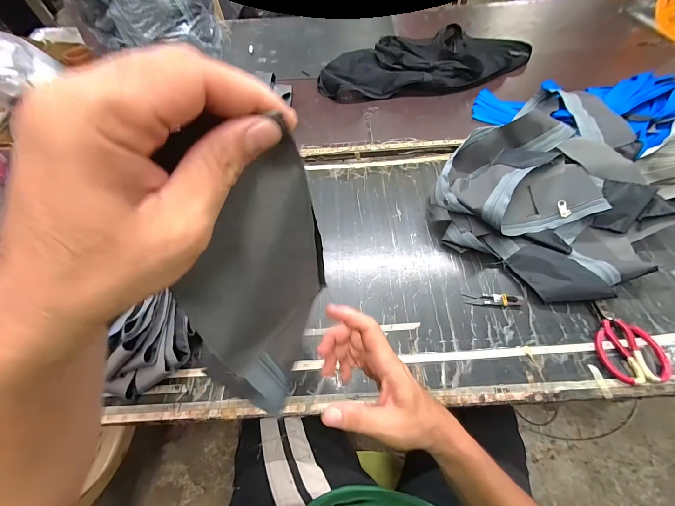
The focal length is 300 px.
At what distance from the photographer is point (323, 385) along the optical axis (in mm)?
494

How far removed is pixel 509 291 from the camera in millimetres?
567

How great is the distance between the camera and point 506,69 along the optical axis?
3.235 ft

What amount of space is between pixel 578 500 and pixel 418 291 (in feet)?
3.366

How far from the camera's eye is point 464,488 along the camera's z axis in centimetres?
29.4

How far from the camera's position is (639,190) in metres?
0.602

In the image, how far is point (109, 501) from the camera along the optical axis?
97.5 cm

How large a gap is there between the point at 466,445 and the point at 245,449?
0.413 meters

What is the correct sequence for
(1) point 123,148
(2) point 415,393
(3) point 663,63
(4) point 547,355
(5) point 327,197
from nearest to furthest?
(1) point 123,148, (2) point 415,393, (4) point 547,355, (5) point 327,197, (3) point 663,63

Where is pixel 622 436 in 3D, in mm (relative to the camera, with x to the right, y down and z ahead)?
(1016, 656, 1067)

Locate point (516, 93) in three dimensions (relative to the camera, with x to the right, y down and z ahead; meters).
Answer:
(0.601, -0.534, 1.003)

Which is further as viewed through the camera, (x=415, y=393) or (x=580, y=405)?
(x=580, y=405)

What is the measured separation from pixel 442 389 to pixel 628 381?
0.275 m

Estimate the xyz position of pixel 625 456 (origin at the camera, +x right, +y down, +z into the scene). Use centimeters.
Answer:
(96.6, 68.4, 100.4)

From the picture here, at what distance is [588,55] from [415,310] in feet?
4.127

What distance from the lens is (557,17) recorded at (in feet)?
4.110

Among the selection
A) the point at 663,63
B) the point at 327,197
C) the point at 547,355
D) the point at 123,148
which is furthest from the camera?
the point at 663,63

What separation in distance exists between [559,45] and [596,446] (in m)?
1.479

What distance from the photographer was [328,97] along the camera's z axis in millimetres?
948

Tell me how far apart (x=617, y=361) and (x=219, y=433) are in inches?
47.98

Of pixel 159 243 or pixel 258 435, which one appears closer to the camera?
pixel 159 243

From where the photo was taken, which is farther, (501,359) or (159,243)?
(501,359)

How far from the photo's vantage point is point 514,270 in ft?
1.869
